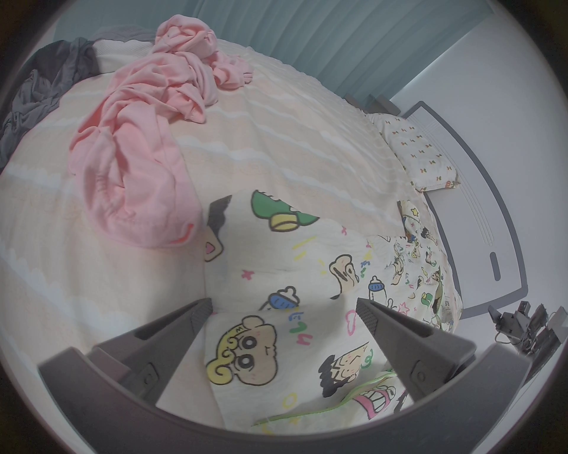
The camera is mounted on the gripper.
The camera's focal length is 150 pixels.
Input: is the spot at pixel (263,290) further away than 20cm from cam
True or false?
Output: False
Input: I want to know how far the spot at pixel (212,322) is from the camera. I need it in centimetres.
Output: About 8cm
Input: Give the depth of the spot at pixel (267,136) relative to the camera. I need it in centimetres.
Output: About 18cm
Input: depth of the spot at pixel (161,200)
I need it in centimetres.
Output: About 8cm
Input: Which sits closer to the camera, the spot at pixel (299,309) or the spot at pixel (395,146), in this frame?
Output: The spot at pixel (299,309)
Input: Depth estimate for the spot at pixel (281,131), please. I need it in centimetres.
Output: About 20cm
